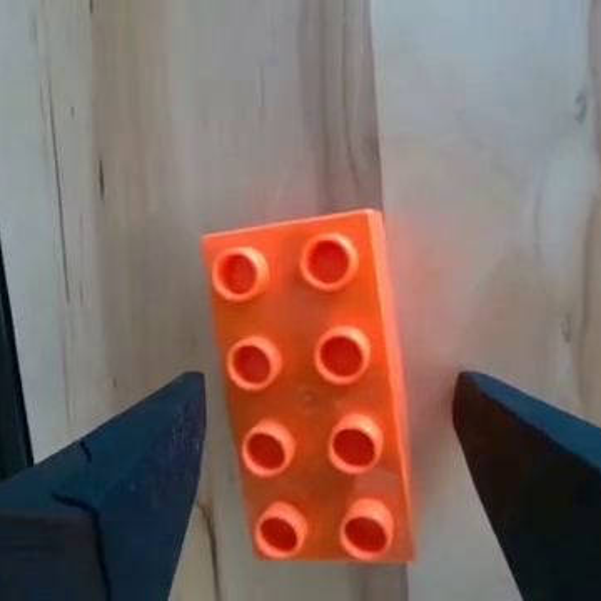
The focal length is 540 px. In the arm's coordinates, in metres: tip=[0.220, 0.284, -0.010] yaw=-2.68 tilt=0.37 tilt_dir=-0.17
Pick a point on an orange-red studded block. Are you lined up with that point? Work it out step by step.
Orange-red studded block: at (299, 277)
Spot straight below the gripper: (342, 393)
Error right in the picture ≈ -0.005 m
Error up in the picture ≈ 0.025 m
Picture right, in the arm's axes = (cos(yaw), sin(yaw)) = (cos(-2.68), sin(-2.68)) = (-0.895, -0.445)
Picture up, in the arm's axes = (-sin(yaw), cos(yaw)) = (0.445, -0.895)
Move = error right * picture right + error up * picture up = -0.005 * (-0.895, -0.445) + 0.025 * (0.445, -0.895) = (0.016, -0.020) m
New position = tip + move = (0.220, 0.284) + (0.016, -0.020) = (0.236, 0.264) m
Distance to move = sqrt(0.016^2 + (-0.020)^2) = 0.026 m
Lined up (within 0.02 m)? 0.026 >= 0.02, so no
